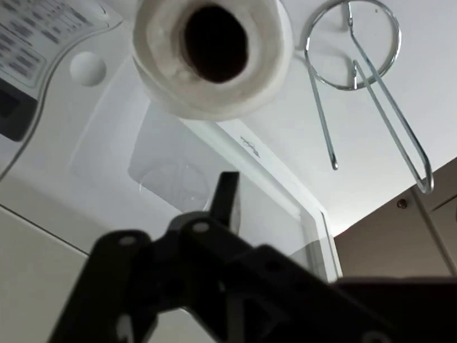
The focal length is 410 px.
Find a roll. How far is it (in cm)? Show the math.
Position in the image: (212, 35)
Edge pixels: (133, 31), (291, 31)
Size in the image = 291 - 133 = 158 px
True size ≈ 9.0 cm
Depth = focal length · true size / size in the image = 410 · 9.0 / 158 = 23.4 cm
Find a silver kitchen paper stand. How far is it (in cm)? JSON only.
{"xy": [343, 3], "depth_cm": 50.3}
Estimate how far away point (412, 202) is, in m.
1.120
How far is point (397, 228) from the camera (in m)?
1.110
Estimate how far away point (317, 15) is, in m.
0.512
